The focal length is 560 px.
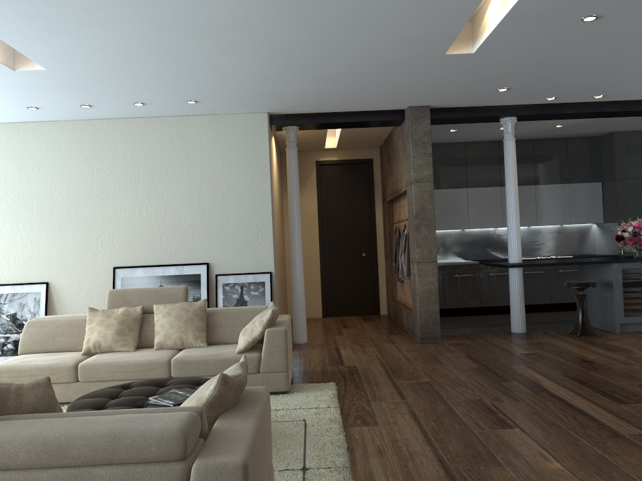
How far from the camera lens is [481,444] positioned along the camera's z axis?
3446 millimetres

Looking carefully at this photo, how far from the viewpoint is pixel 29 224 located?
692 centimetres

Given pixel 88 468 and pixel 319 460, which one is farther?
pixel 319 460

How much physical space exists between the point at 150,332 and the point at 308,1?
3.29 m

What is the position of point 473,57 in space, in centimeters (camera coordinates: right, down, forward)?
(144, -173, 525)

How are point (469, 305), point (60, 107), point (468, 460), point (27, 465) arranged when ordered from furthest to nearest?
point (469, 305) → point (60, 107) → point (468, 460) → point (27, 465)

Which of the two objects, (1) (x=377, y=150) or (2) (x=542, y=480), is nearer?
(2) (x=542, y=480)

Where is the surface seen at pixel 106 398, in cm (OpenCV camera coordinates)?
(-140, 103, 363)

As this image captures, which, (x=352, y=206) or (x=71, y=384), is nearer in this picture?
(x=71, y=384)

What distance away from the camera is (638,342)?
641 centimetres

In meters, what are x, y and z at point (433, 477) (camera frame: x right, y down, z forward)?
(0.61, 1.28, 3.00)

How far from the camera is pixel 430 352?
20.9 ft

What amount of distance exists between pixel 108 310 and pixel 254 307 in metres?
1.40

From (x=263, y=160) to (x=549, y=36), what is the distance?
11.6 feet

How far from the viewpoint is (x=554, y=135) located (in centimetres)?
952

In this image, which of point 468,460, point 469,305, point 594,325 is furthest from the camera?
point 469,305

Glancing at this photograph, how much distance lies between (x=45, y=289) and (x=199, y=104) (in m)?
2.99

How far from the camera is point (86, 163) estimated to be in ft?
22.8

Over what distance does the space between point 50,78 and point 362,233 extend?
5934 mm

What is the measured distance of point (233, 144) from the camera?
698 cm

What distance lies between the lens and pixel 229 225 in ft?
22.9

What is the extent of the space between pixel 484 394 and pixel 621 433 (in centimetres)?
119

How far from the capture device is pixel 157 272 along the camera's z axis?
6.91 m
